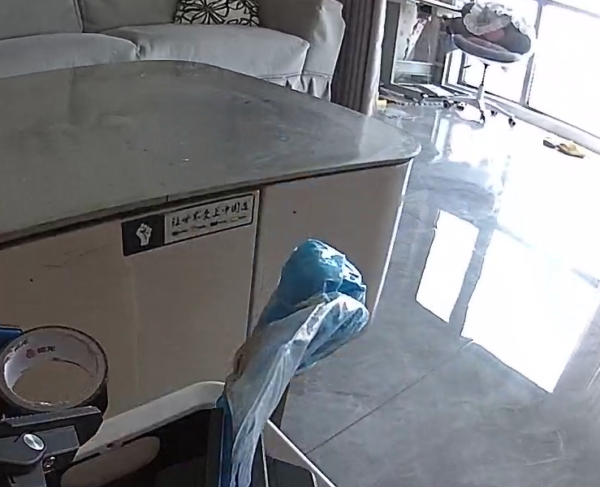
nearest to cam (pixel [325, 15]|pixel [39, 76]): pixel [39, 76]
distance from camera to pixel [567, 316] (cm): 107.0
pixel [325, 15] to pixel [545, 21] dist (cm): 224.7
